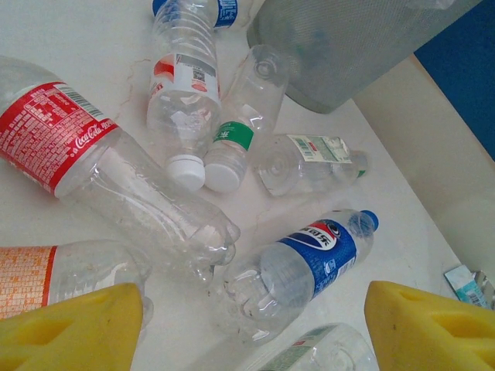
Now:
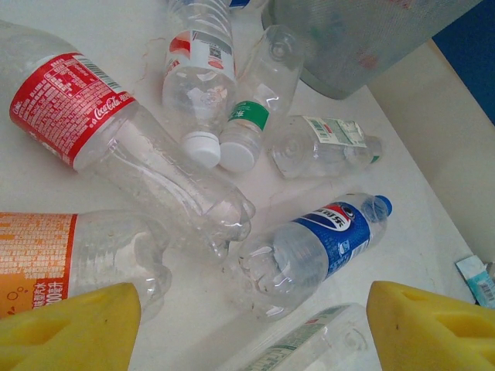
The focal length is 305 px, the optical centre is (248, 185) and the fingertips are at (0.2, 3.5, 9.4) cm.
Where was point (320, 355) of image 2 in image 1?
out of view
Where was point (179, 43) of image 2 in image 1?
[163, 67]
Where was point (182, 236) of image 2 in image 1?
[167, 260]
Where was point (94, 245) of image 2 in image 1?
[72, 279]
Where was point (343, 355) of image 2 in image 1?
out of view
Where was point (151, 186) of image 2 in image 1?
[133, 213]
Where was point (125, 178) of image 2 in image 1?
[107, 205]
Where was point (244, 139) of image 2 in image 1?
[229, 160]
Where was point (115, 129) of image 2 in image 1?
[97, 157]
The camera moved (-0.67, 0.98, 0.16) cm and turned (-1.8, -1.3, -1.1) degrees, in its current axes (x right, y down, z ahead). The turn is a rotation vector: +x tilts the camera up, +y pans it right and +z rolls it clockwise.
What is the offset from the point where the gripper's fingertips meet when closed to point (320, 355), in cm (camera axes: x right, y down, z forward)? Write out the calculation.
In image 1: out of view, so can't triangulate
Depth by eye ≈ 19.6 cm
Right of the camera ≈ 4.7 cm
Down from the camera ≈ 11.1 cm
From the fingertips = (right, down, depth) - fingertips = (4.7, 11.1, 19.6) - (0.2, 3.5, 9.4) = (4.5, 7.6, 10.2) cm
Between the fingers? no
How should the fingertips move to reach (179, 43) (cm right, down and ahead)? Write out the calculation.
In image 1: (163, 67)
Lens distortion: small
Without the rotation = (163, 67) rotated by (1.8, 1.3, 1.1) degrees = (172, 55)
Shift in y = 55 - 43 = 12 px
Pixels from centre = 55 - 185 = -130 px
Depth = (focal length * move down - pixels from centre * move ahead) / shift = (305 * 0.98 - (-130) * 0.16) / 12 = (298.9 - (-20.8)) / 12 = 319.7 / 12 = 26.6 cm
Right of the camera = (x - centre x) * depth / focal length = (179 - 248) * 26.6 / 305 = -6.0 cm
Down from the camera = (y - centre y) * depth / focal length = (43 - 185) * 26.6 / 305 = -12.4 cm
From the fingertips = (right, down, depth) - fingertips = (-6.0, -12.4, 26.6) - (0.2, 3.5, 9.4) = (-6.2, -15.9, 17.2) cm
Between the fingers? no
